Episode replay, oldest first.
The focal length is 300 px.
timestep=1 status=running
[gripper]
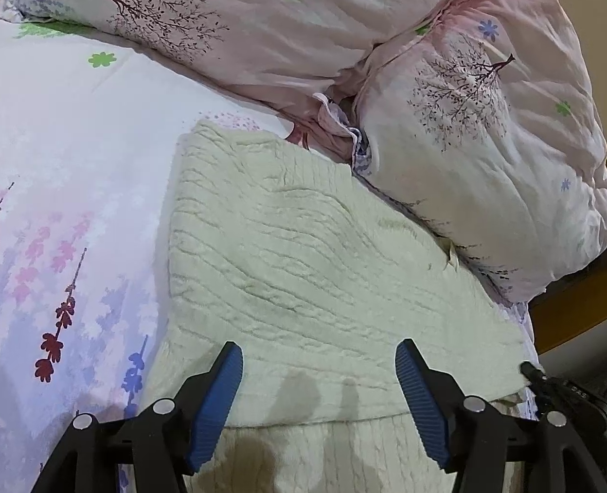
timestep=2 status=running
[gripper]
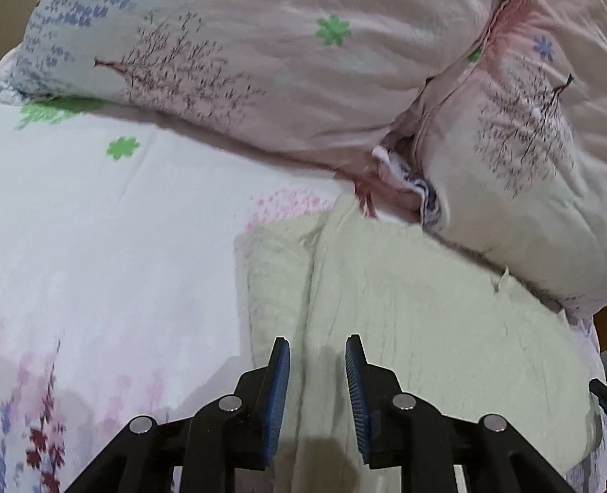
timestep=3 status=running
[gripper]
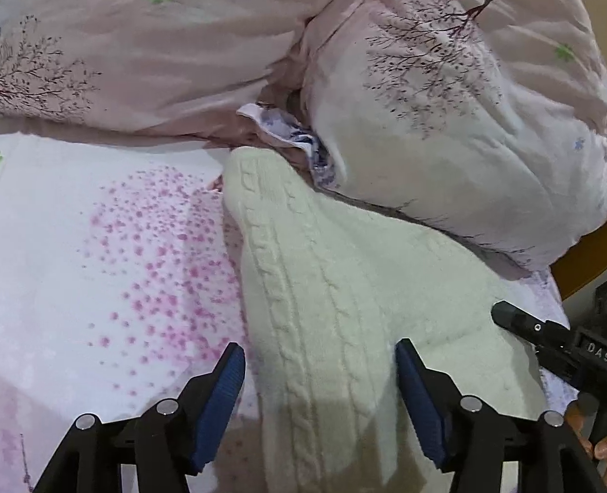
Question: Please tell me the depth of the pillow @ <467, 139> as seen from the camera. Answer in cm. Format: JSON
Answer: {"result_cm": 21.0}

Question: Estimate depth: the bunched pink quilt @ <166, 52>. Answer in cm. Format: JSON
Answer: {"result_cm": 14.4}

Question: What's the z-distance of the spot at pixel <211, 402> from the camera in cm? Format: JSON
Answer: {"result_cm": 7.9}

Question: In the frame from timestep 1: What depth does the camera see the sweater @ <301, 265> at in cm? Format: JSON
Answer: {"result_cm": 18.3}

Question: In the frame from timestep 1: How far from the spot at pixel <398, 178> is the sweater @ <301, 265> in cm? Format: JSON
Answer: {"result_cm": 18.7}

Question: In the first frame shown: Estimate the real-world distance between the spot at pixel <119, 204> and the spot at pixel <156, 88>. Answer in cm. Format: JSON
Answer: {"result_cm": 12.2}

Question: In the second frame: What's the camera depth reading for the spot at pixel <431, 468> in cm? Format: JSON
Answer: {"result_cm": 4.9}

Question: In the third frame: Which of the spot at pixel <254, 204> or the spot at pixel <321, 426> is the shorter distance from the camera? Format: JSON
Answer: {"result": "spot at pixel <321, 426>"}

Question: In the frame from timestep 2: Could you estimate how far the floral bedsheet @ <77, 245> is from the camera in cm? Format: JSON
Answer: {"result_cm": 13.1}

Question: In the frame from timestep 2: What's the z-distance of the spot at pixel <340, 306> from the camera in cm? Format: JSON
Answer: {"result_cm": 16.6}

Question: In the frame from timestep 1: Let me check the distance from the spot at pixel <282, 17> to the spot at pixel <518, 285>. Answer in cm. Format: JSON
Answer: {"result_cm": 54.1}

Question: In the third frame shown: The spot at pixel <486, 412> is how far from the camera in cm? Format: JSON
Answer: {"result_cm": 6.4}

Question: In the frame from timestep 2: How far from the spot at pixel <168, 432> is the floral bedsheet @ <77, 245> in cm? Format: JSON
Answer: {"result_cm": 11.9}

